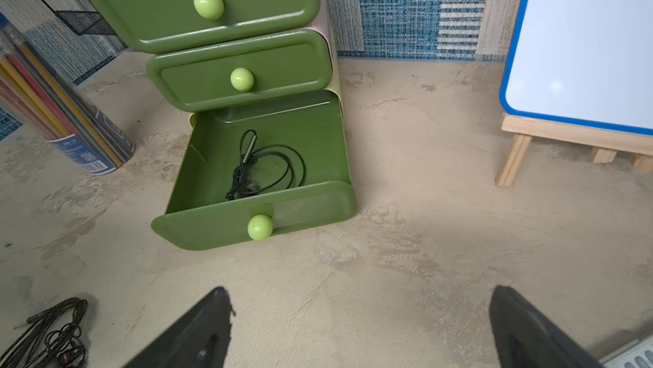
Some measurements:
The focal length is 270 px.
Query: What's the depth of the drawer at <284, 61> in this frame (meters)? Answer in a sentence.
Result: Along the camera's viewing axis, the drawer at <284, 61> is 0.311 meters out.
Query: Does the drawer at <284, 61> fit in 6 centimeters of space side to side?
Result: no
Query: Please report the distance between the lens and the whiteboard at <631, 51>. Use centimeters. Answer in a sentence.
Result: The estimated depth of the whiteboard at <631, 51> from the camera is 21.9 centimeters.
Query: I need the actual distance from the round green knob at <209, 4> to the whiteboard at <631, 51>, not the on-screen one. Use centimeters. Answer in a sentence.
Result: The 3D distance between the round green knob at <209, 4> and the whiteboard at <631, 51> comes to 35.9 centimeters.
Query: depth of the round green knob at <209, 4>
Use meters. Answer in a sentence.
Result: In this image, the depth of the round green knob at <209, 4> is roughly 0.245 meters.
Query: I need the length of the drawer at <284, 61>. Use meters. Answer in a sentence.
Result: The object referred to as the drawer at <284, 61> is roughly 0.200 meters long.
